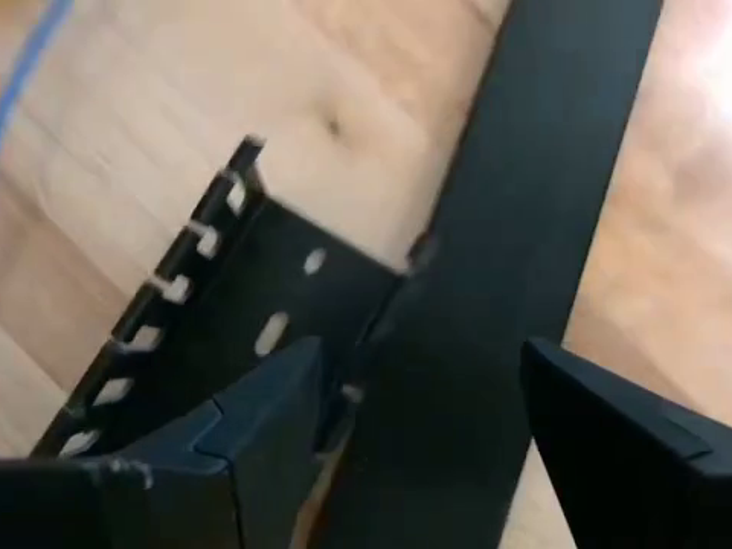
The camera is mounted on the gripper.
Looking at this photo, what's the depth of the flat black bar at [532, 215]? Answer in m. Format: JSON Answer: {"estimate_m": 0.149}
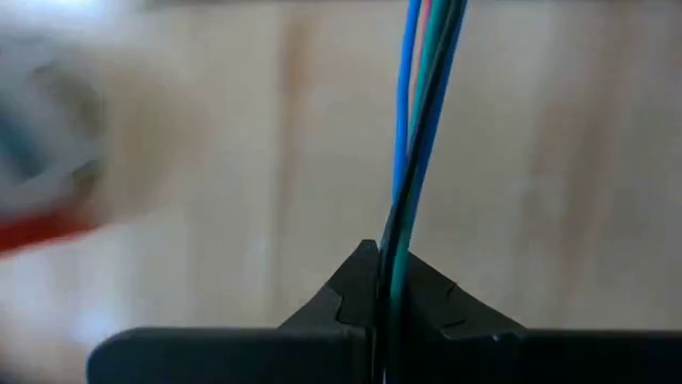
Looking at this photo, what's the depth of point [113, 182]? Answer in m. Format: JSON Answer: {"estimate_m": 0.177}
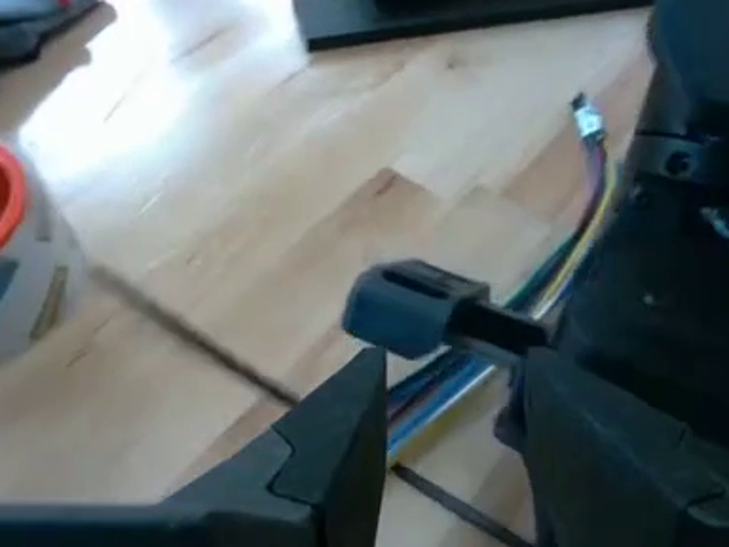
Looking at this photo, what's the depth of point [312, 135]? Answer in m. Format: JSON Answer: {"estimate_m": 0.347}
